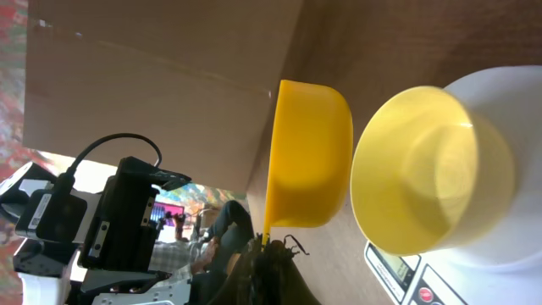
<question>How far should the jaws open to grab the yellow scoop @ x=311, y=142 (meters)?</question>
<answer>0.029 m</answer>
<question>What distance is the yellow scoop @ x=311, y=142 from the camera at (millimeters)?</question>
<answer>96 mm</answer>
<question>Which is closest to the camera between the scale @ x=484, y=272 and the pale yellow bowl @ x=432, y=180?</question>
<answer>the scale</answer>
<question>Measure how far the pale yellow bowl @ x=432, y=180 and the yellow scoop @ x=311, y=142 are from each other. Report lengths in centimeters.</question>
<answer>17.1 cm</answer>
